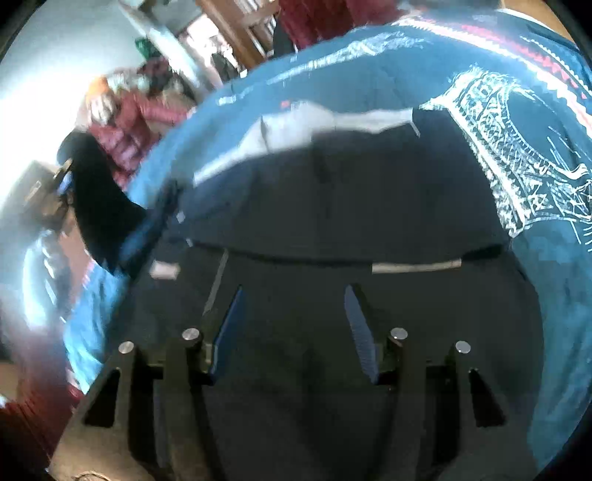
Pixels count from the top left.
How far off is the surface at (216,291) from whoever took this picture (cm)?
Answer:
23.2 centimetres
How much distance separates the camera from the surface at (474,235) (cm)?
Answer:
13.5 centimetres
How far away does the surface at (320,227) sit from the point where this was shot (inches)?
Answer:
8.2 inches
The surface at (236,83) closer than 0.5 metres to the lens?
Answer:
No
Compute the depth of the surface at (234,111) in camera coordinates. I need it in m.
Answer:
0.593 metres
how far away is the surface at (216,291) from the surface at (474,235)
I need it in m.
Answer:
0.253 metres
